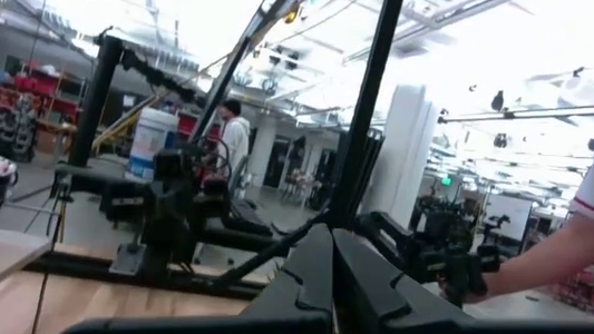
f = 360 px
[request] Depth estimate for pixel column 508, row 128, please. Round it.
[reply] 5.0 m
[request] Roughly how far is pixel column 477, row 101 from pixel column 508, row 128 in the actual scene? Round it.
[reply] 0.6 m
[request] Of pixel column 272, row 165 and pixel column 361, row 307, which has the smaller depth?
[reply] pixel column 361, row 307
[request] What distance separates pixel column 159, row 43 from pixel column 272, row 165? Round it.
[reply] 2.3 m
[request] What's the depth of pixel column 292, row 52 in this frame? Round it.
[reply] 5.2 m
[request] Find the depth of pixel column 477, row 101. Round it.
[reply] 5.0 m
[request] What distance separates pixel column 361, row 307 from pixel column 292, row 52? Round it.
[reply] 5.4 m
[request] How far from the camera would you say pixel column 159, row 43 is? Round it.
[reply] 5.0 m
